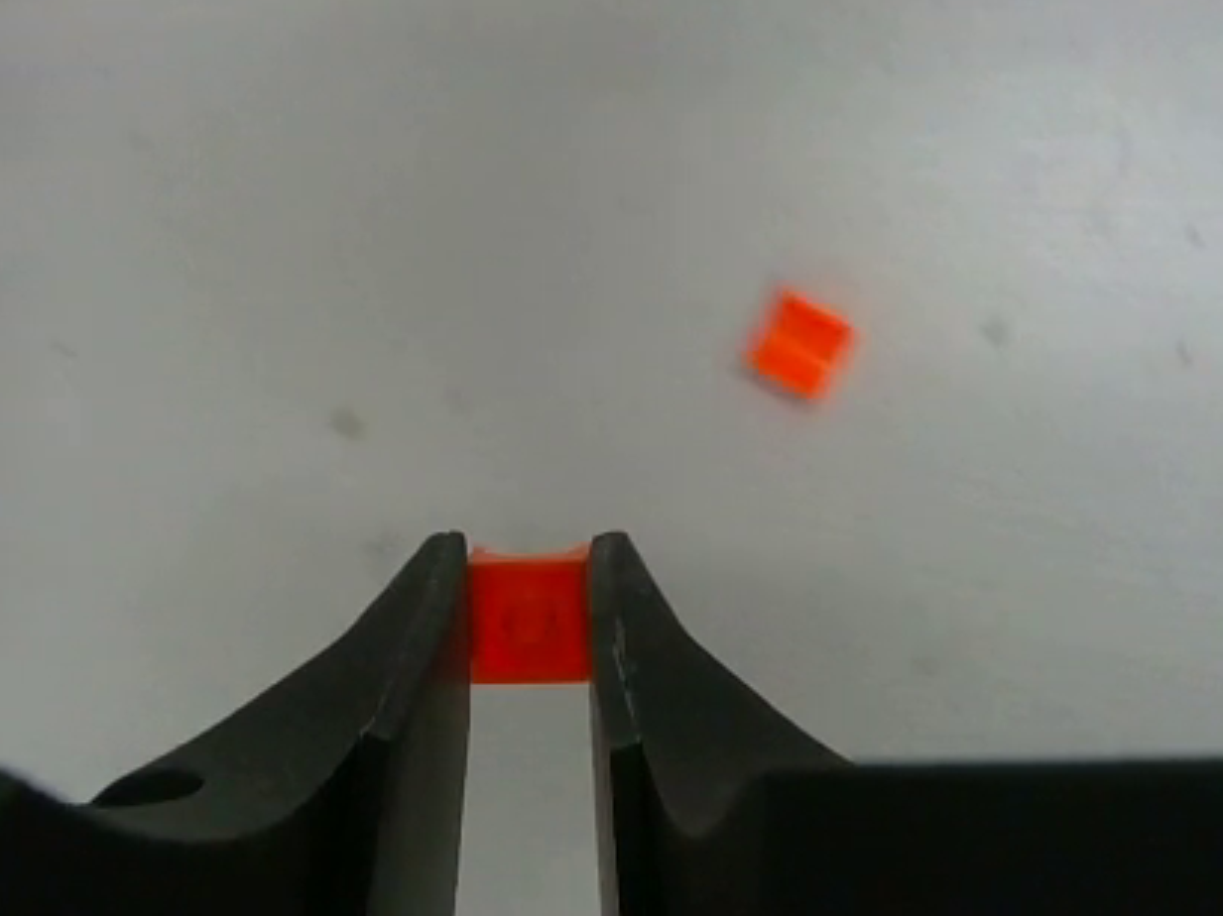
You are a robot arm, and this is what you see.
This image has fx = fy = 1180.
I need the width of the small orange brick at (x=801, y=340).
Approximately 1.6 cm.
